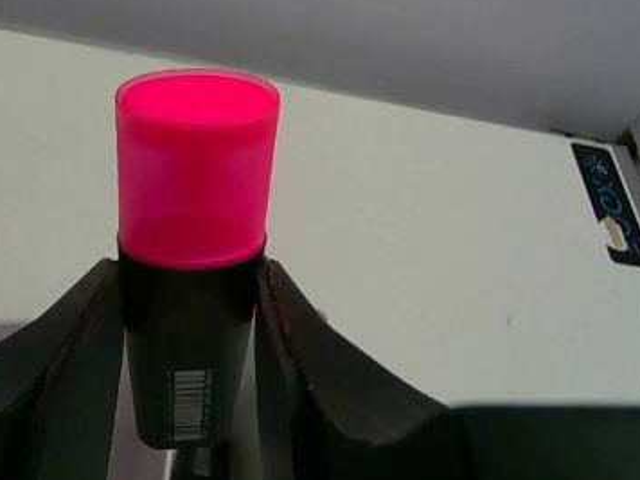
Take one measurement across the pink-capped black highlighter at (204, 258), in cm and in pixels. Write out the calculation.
Actual size ~ 2.5 cm
Endpoints: (121, 258), (261, 258)
Size in the image = 261 - 121 = 140 px
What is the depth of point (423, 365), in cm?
39.4
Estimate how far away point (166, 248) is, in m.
0.117
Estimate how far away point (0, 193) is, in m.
0.403
